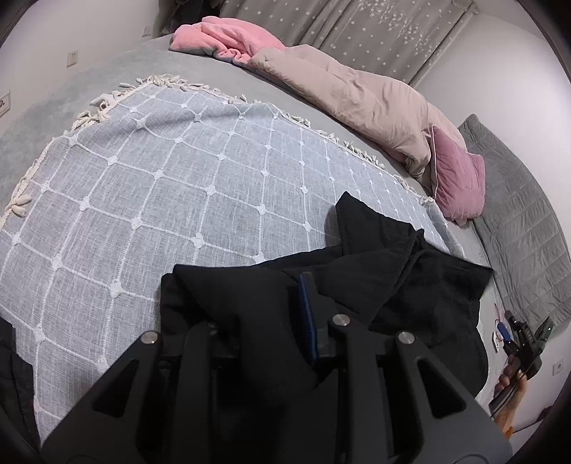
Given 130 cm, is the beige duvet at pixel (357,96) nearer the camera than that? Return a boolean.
True
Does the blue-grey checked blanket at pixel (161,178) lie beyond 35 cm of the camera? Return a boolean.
False
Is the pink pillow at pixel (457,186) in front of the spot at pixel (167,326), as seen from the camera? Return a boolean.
False
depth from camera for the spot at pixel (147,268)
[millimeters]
152 mm
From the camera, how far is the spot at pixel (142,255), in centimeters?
15.5 cm
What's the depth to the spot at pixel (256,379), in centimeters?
7.0 cm
